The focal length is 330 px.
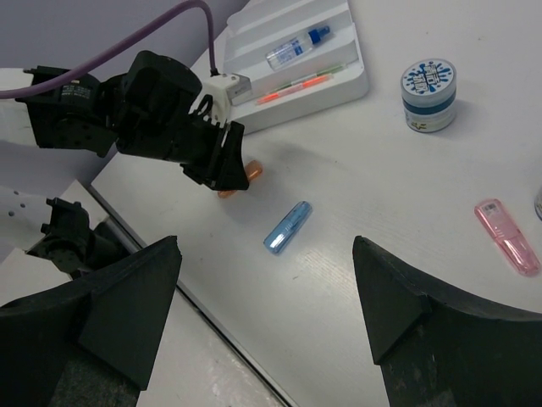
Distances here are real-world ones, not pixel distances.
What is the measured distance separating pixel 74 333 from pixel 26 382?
0.012 metres

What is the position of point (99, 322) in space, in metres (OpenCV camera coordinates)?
(-0.046, 0.031, 0.084)

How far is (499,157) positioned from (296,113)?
0.975 ft

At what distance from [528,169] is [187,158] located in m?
0.401

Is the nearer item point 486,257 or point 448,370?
point 448,370

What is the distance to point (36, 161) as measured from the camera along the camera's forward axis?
2.262 feet

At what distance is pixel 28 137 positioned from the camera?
32.9 centimetres

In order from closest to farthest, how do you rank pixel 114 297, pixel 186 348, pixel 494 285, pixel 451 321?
pixel 451 321
pixel 114 297
pixel 494 285
pixel 186 348

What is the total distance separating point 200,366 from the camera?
1.381 feet

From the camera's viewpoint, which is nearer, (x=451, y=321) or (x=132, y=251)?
(x=451, y=321)

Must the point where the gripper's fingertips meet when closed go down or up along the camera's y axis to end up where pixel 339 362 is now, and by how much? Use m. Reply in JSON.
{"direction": "down", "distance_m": 0.157}

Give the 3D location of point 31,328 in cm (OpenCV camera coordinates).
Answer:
(-4.6, 2.4, 6.1)

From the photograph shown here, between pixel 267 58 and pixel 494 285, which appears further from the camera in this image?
pixel 267 58

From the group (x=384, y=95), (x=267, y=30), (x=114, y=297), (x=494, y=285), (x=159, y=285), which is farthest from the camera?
(x=267, y=30)

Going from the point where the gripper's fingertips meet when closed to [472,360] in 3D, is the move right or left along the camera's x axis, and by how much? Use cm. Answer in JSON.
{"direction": "right", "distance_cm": 4.0}

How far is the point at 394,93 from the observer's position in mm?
502

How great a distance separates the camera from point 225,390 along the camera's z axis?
39.3cm

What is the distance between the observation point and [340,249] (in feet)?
1.381

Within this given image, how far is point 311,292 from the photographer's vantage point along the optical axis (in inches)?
16.19

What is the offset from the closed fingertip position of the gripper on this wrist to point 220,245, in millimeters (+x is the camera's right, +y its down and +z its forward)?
(-82, 48, 356)

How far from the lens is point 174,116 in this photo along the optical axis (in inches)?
13.73

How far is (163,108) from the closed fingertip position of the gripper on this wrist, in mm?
247

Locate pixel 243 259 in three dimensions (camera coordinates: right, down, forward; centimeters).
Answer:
(-5.0, 8.3, 47.6)

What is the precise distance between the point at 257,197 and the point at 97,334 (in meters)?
0.438

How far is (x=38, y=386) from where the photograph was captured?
6.6 centimetres

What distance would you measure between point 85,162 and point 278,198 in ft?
1.699

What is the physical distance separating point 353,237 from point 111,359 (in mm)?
361
